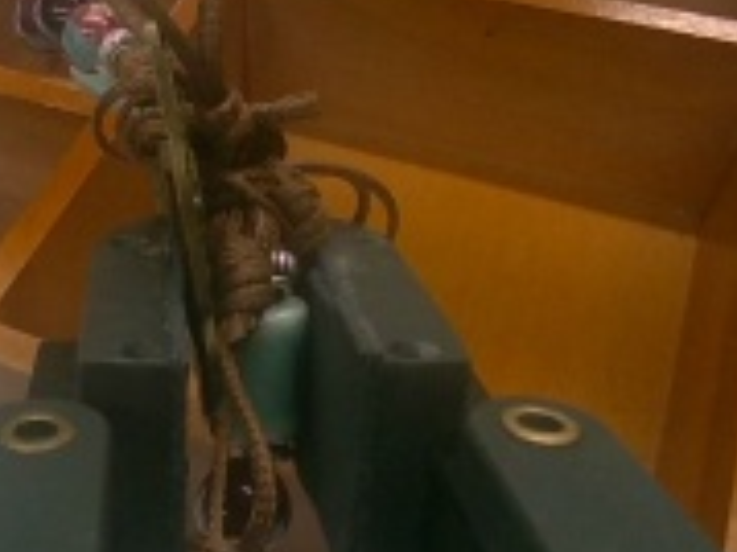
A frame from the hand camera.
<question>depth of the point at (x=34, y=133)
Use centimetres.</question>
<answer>~19 centimetres</answer>
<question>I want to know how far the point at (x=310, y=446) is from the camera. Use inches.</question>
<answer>~4 inches</answer>
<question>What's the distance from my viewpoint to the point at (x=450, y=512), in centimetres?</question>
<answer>~8 centimetres</answer>
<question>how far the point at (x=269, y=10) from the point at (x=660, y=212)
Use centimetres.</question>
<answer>~11 centimetres</answer>
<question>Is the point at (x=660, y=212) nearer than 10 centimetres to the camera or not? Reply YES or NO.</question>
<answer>NO</answer>
